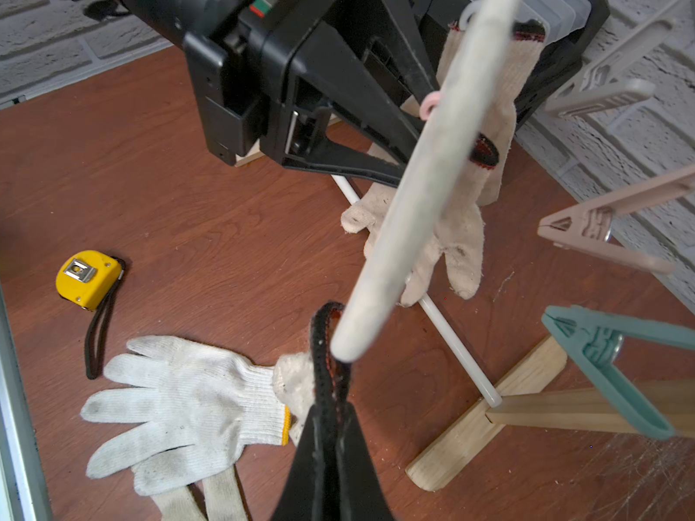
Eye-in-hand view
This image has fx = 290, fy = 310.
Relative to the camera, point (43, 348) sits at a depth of 12.1 inches.
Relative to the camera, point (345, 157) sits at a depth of 5.6 inches.
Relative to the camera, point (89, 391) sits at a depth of 11.7 inches.
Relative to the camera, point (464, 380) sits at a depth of 13.2 inches.
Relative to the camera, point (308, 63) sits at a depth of 4.1 inches.
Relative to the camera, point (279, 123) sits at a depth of 4.9 inches.
